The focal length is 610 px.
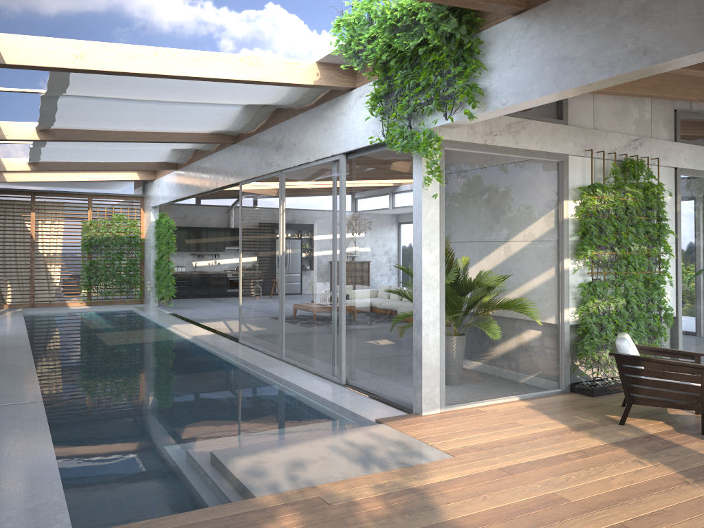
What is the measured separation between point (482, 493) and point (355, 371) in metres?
3.27

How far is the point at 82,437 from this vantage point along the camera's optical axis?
17.6 feet

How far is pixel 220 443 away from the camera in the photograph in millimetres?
5224

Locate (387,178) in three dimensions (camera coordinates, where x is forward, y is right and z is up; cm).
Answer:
(648, 38, 91)

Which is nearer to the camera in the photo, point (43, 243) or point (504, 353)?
point (504, 353)

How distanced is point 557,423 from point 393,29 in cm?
385

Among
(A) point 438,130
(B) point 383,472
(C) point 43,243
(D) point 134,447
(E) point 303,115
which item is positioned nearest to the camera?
(B) point 383,472

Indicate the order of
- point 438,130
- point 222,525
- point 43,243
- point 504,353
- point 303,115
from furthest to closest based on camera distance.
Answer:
point 43,243, point 303,115, point 504,353, point 438,130, point 222,525

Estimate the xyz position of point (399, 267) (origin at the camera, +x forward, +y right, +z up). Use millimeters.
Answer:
(6305, 487, -39)

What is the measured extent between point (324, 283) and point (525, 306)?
2466 millimetres

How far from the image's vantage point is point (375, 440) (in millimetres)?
5081

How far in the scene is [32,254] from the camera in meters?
16.2

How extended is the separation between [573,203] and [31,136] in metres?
7.64

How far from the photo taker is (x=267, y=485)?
410 cm

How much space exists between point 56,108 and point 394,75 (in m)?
4.62

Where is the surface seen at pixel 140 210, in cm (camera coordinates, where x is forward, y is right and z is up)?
(1757, -609, 154)

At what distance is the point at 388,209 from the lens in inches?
255

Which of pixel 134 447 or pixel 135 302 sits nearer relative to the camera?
pixel 134 447

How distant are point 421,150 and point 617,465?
3.10 m

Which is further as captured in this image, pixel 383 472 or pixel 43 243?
pixel 43 243

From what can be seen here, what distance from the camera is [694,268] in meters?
8.04

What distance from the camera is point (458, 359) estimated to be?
6.10 meters

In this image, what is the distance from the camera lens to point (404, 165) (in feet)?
20.3
